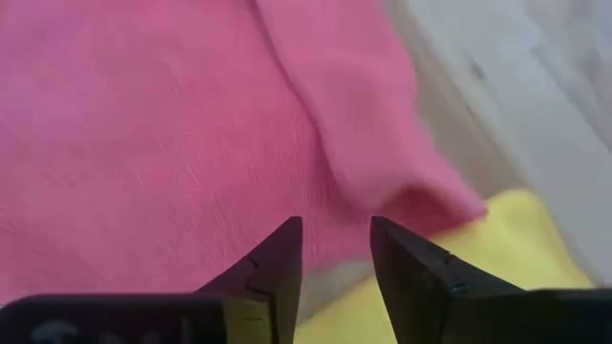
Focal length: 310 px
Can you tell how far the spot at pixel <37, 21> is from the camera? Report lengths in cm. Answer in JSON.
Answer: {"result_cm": 16.0}
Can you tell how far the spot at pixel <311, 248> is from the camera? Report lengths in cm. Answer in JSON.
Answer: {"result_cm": 14.9}
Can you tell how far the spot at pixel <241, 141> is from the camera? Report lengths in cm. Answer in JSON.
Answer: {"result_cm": 15.9}
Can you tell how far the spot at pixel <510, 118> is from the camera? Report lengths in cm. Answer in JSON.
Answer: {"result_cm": 19.6}
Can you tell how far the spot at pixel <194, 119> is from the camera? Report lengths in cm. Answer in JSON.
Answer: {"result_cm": 15.8}
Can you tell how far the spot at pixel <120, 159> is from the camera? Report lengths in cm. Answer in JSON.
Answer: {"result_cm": 14.6}
